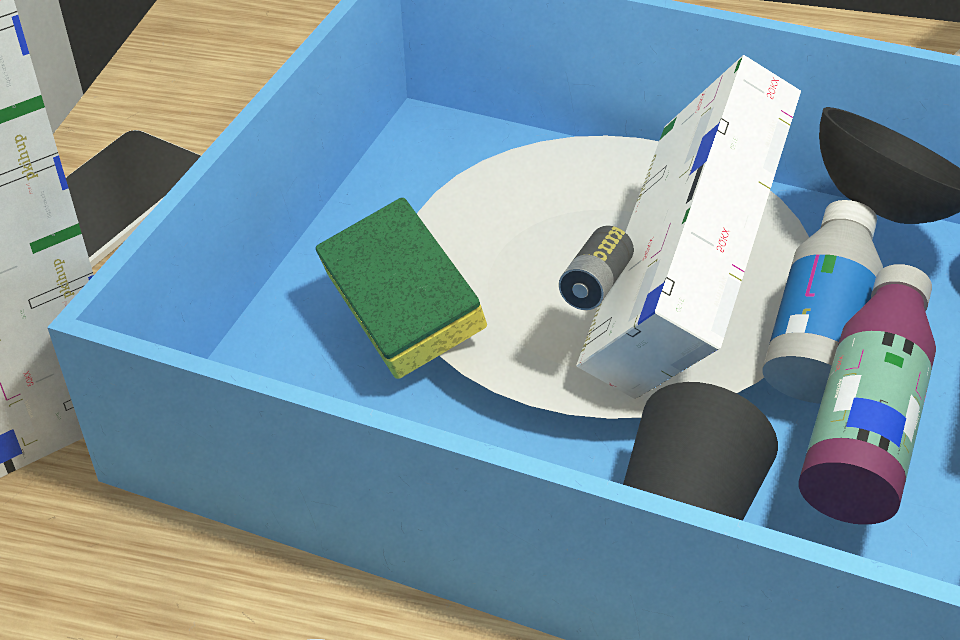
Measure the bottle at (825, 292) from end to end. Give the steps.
Real span ≈ 12.0 cm
Opposite edges: (785, 393), (861, 203)
Span in pixels = √((861 − 785)² + (393 − 203)²) = 205 px
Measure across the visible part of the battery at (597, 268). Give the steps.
Real span ≈ 2.5 cm
Opposite edges: (578, 254), (615, 281)
Span in pixels = √((615 − 578)² + (281 − 254)²) = 46 px
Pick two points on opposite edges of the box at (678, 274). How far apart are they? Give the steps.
Real span ≈ 20.1 cm
Opposite edges: (633, 397), (756, 63)
Span in pixels = √((756 − 633)² + (397 − 63)²) = 356 px
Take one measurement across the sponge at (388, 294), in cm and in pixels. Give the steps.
Real span ≈ 6.3 cm
Opposite edges: (355, 316), (447, 256)
Span in pixels = √((447 − 355)² + (316 − 256)²) = 110 px
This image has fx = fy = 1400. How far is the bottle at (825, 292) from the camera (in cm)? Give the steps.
Depth = focal length × real span / span in pixels = 1400 × 12.0 / 205 = 82.0 cm
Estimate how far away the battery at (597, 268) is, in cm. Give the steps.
Depth = focal length × real span / span in pixels = 1400 × 2.5 / 46 = 76.1 cm
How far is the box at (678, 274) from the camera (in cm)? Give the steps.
Depth = focal length × real span / span in pixels = 1400 × 20.1 / 356 = 79.0 cm
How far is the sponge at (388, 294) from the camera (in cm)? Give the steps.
Depth = focal length × real span / span in pixels = 1400 × 6.3 / 110 = 80.2 cm
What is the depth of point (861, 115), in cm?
88.8
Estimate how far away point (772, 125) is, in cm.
77.8
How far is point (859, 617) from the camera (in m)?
0.59
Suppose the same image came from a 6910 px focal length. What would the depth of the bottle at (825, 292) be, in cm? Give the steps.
Depth = focal length × real span / span in pixels = 6910 × 12.0 / 205 = 404.5 cm
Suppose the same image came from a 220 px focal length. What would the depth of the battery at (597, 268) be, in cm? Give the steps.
Depth = focal length × real span / span in pixels = 220 × 2.5 / 46 = 12.0 cm
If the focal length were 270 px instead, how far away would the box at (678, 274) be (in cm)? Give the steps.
Depth = focal length × real span / span in pixels = 270 × 20.1 / 356 = 15.2 cm
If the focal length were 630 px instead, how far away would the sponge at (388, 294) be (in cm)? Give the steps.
Depth = focal length × real span / span in pixels = 630 × 6.3 / 110 = 36.1 cm
